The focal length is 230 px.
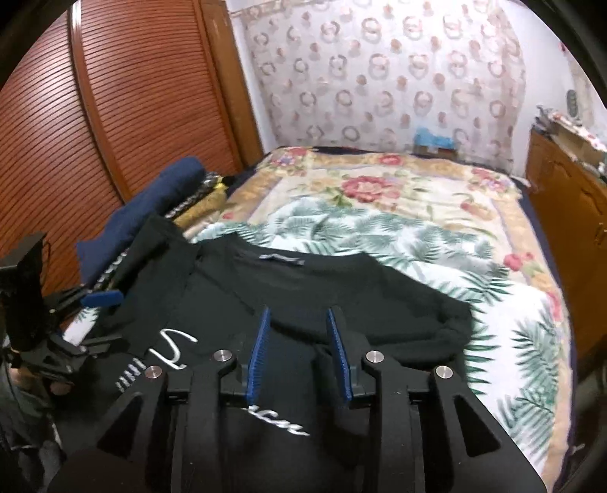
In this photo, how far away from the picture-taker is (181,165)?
1.123 ft

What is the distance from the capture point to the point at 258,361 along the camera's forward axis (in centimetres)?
7.9

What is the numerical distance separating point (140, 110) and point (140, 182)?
0.306m

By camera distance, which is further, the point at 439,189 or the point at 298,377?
the point at 439,189

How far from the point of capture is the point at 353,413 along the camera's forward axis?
0.136 metres

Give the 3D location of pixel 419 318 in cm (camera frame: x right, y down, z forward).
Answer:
(10.6, 5.9, 17.7)

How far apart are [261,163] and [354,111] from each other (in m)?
0.947

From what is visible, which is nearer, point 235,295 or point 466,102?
point 235,295

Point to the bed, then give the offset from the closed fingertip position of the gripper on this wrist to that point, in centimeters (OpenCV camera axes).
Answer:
(417, 197), offset (46.6, -24.6, 67.9)

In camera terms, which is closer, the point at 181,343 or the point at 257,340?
the point at 257,340

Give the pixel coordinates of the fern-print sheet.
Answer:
[512, 341]

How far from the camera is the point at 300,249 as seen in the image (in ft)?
0.961

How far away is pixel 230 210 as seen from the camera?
34.58 inches

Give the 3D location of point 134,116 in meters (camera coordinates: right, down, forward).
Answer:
(-0.644, -0.529, 0.638)

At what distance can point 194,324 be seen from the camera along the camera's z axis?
0.229 metres

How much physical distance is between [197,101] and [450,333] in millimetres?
1239

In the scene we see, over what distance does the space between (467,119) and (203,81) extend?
1754 mm

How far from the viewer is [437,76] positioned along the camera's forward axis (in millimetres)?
1086

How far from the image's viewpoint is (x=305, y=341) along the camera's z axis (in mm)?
191
